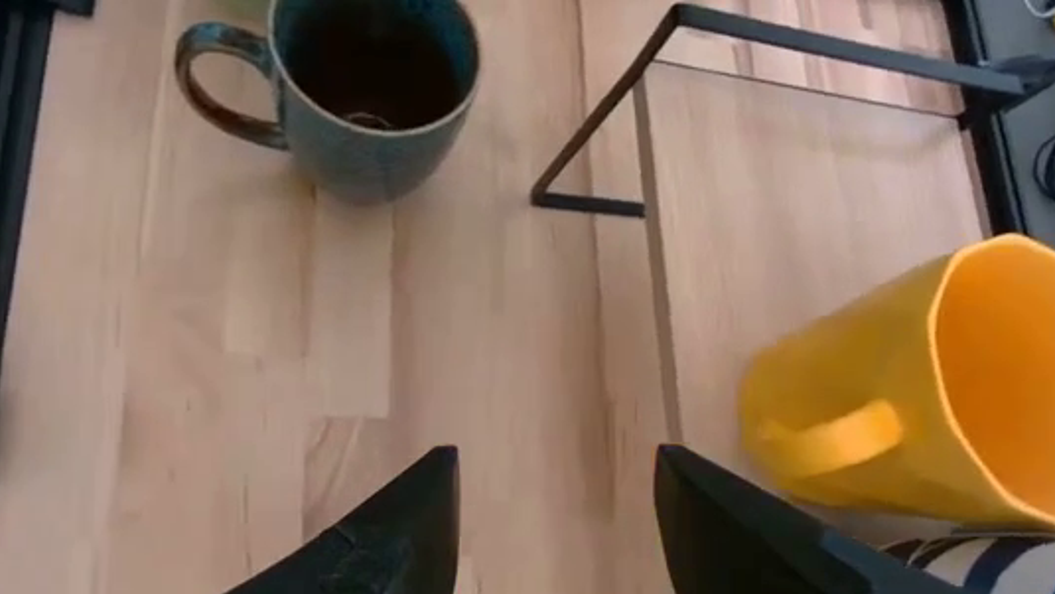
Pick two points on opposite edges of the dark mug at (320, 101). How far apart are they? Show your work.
Physical size: about 14.0 cm
Opposite edges: (190, 101), (470, 101)
Apparent size = 470 - 190 = 280 px
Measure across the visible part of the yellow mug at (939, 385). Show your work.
Physical size: about 7.7 cm
Opposite edges: (939, 259), (939, 516)
Apparent size = 516 - 259 = 257 px
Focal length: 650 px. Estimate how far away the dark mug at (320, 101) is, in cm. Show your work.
Distance from the camera = focal length * physical size / apparent size = 650 * 14.0 / 280 = 32.5 cm
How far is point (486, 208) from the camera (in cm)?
42.1
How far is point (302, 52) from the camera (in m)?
0.323
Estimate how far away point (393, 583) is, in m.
0.067
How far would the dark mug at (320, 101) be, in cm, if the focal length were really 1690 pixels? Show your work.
Distance from the camera = focal length * physical size / apparent size = 1690 * 14.0 / 280 = 84.5 cm
